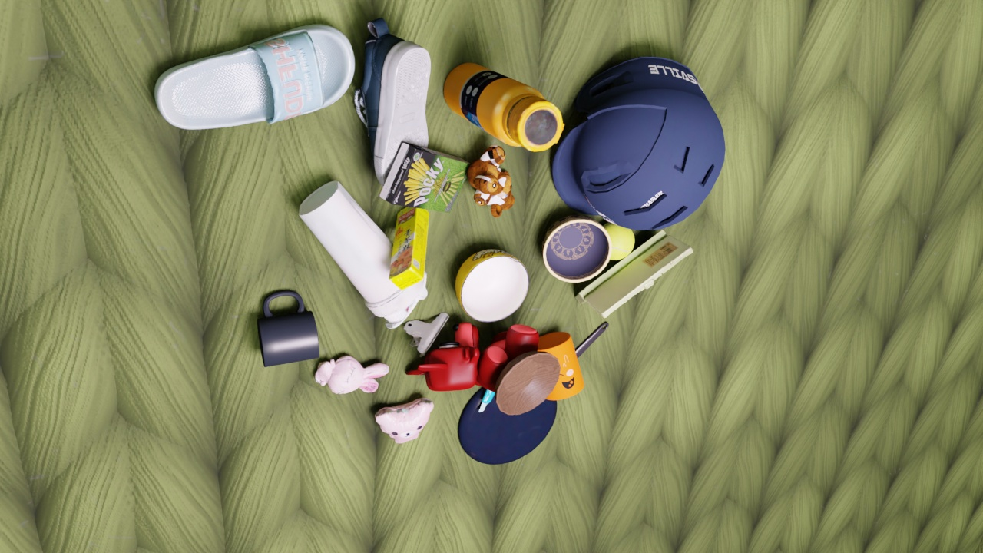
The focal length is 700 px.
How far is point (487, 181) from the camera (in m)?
1.018
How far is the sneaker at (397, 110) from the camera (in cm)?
93.9
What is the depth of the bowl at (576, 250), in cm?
115.8
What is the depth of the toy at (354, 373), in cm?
111.4
